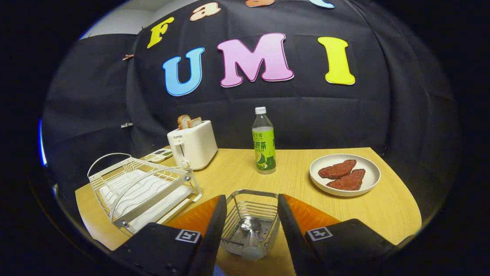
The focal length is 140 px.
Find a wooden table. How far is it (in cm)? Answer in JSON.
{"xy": [293, 169], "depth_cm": 42.7}
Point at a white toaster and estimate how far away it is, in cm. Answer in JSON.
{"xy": [192, 147], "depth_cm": 45.5}
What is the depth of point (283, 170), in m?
0.430
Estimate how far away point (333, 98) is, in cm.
55.3
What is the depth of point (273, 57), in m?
0.549
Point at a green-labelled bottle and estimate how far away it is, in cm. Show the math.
Pixel: (263, 144)
Edge pixels: (253, 141), (274, 139)
Span in the image = sqrt((274 - 253)**2 + (141 - 139)**2) = 21 px
Real span ~ 5.8 cm
Depth = focal length * real span / span in the image = 140 * 5.8 / 21 = 38.7 cm
